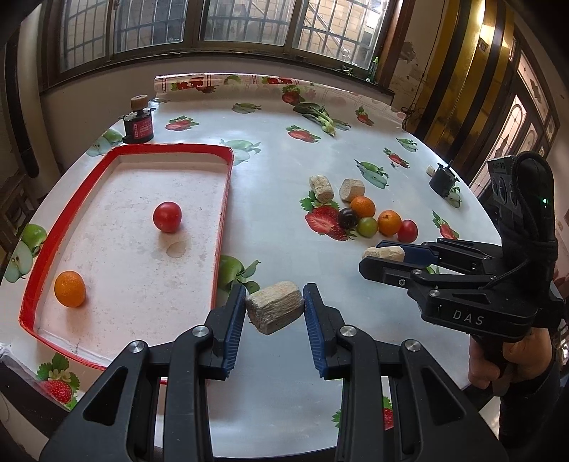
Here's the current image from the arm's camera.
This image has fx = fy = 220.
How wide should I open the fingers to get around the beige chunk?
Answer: A gripper closing on the beige chunk needs an opening of about 3.2 centimetres.
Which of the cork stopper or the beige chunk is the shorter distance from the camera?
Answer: Checking the cork stopper against the beige chunk, the one with less depth is the beige chunk.
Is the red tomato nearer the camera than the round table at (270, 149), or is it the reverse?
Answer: Of the red tomato and the round table, the shallower in depth is the red tomato.
